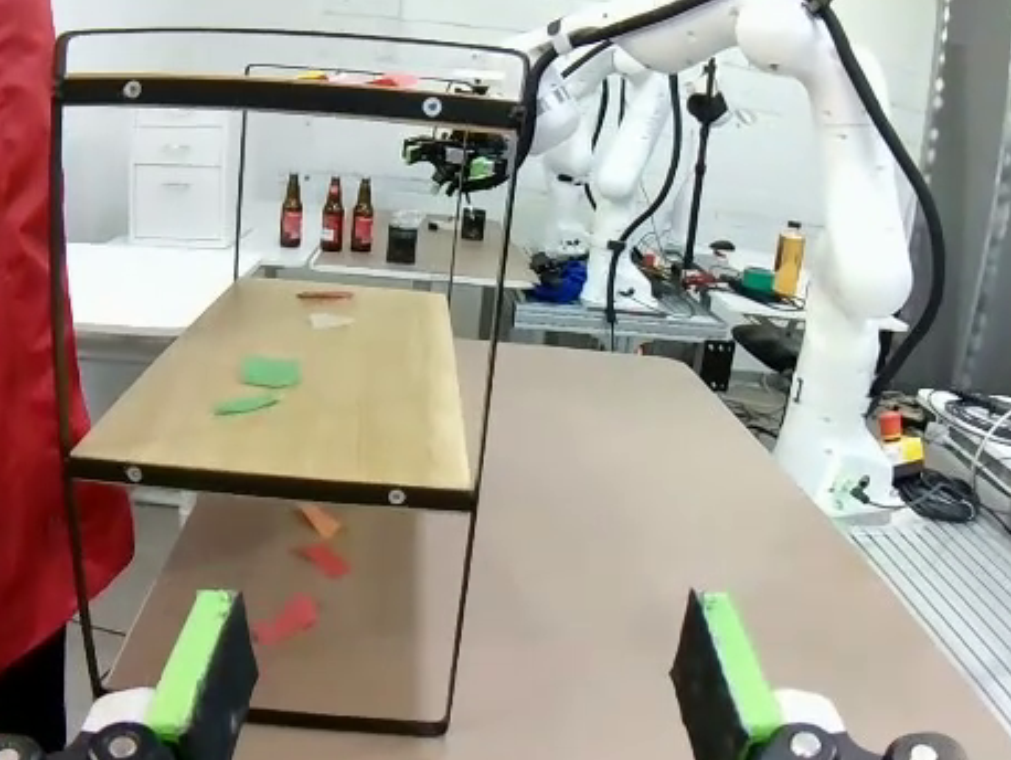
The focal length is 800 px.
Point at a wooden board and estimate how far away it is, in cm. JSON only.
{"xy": [367, 434], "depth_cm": 43.0}
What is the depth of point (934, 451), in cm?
122.6
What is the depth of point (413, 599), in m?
0.558
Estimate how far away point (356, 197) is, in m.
2.326
